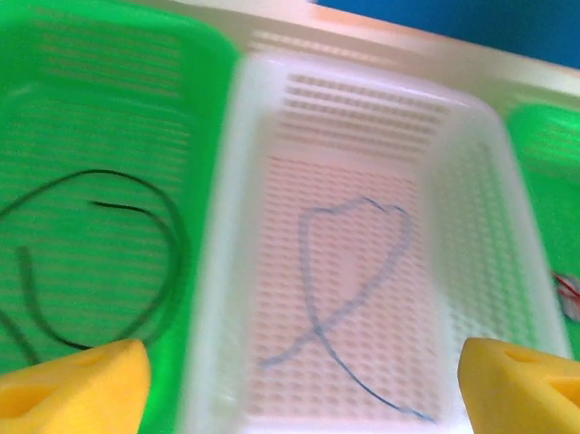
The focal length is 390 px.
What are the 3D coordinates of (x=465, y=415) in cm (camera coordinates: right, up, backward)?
(15.4, -17.5, -33.4)

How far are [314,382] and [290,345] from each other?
0.118 feet

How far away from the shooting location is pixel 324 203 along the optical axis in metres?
0.409

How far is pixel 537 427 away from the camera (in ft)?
0.211

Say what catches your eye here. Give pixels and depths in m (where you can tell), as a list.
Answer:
- black cable (172, 263)
- bluish-grey cable (365, 293)
- white basket (474, 196): 0.374 m

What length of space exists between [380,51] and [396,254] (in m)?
0.217

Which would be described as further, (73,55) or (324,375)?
(73,55)

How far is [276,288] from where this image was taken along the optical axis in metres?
0.355

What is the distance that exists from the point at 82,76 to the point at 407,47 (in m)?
0.340

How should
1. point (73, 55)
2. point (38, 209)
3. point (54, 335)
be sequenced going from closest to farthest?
point (54, 335) < point (38, 209) < point (73, 55)

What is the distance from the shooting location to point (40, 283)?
1.040ft

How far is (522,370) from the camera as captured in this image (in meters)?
0.071

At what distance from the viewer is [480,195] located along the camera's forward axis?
36.8 centimetres

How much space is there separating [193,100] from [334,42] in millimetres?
162

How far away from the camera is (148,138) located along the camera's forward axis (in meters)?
0.400

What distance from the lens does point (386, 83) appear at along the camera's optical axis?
0.374 m

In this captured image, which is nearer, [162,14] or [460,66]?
[162,14]

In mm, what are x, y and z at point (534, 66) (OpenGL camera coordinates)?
(269, 166, -415)
